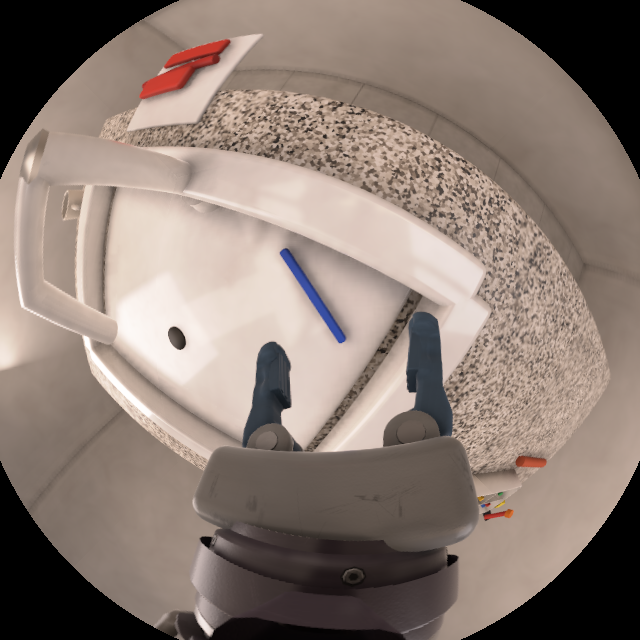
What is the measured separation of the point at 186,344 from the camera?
0.28 metres

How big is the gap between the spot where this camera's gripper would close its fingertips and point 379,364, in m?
0.15

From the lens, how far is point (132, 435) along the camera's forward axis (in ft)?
4.20

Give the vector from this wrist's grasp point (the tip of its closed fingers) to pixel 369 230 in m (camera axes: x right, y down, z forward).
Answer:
(0.022, -0.081, 0.025)

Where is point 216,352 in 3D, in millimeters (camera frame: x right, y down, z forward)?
(-149, 47, 277)

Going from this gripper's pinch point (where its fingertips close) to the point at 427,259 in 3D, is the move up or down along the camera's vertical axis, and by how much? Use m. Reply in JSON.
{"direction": "up", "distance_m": 0.060}

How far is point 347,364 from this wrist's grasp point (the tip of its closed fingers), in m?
0.14

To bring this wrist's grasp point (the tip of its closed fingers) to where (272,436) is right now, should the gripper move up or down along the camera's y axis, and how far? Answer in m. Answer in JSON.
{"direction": "down", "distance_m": 0.030}

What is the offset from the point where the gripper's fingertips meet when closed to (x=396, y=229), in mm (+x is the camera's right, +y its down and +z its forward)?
(43, -82, 21)

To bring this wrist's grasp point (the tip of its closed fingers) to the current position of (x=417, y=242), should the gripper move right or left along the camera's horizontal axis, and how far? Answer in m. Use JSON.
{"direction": "right", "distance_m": 0.060}

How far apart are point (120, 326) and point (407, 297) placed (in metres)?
0.54

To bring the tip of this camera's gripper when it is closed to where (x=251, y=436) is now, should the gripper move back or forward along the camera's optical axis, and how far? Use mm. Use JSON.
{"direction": "back", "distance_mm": 51}

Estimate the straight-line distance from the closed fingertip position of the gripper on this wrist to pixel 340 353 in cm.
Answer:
12.8

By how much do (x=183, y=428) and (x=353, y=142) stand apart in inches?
20.27

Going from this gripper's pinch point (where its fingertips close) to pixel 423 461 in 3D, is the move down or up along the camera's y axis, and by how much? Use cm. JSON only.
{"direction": "down", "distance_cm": 1.7}

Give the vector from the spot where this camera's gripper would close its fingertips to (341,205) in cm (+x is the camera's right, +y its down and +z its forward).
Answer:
(0.1, -10.0, 2.1)

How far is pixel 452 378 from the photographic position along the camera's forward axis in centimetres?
24.1

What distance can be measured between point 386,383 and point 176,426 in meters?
0.38

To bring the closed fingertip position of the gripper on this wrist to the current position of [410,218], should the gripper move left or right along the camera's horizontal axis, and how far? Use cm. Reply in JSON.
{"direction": "right", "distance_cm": 5.4}

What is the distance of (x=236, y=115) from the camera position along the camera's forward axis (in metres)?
0.16
